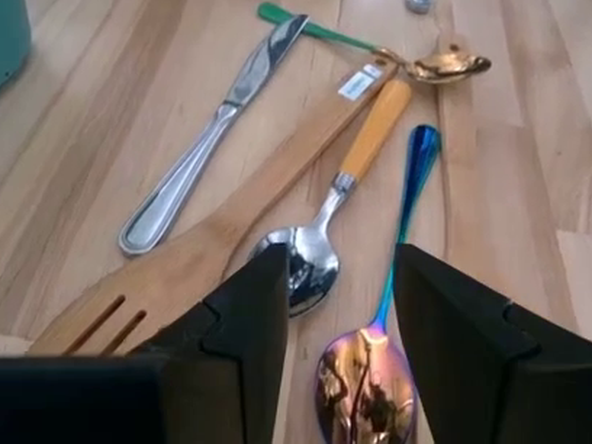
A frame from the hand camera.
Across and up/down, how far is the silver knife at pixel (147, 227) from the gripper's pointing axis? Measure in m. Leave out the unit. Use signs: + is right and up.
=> [-0.086, -0.042]
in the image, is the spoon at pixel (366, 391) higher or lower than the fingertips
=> lower
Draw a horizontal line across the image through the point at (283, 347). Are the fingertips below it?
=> no
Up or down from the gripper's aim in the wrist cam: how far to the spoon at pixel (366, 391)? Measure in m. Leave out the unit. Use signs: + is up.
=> -0.085
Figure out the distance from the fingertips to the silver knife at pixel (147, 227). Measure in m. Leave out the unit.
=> 0.148
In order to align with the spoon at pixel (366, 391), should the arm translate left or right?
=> right
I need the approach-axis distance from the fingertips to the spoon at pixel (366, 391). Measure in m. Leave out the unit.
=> 0.051
